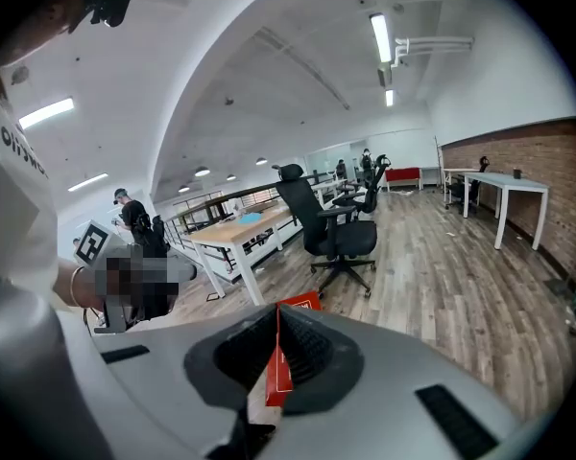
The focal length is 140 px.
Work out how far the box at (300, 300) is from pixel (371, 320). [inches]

28.4 inches

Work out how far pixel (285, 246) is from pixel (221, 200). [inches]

47.7 inches

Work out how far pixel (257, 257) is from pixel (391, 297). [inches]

64.7 inches

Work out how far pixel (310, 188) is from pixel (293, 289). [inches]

40.4 inches

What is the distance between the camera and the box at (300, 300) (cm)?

50.6 centimetres

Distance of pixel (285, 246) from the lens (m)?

2.313 metres

